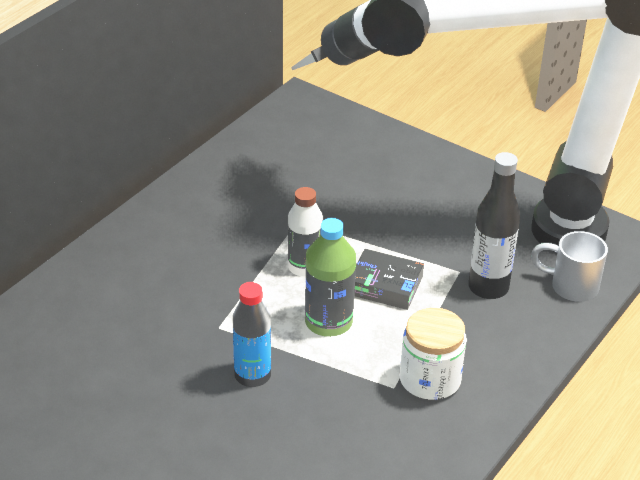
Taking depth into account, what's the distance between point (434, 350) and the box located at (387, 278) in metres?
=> 0.22 m
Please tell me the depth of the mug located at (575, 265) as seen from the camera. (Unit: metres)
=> 1.85 m
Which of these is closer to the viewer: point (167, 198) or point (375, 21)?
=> Point (375, 21)
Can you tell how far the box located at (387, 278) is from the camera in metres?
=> 1.88 m
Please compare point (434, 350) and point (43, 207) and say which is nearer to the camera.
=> Point (434, 350)
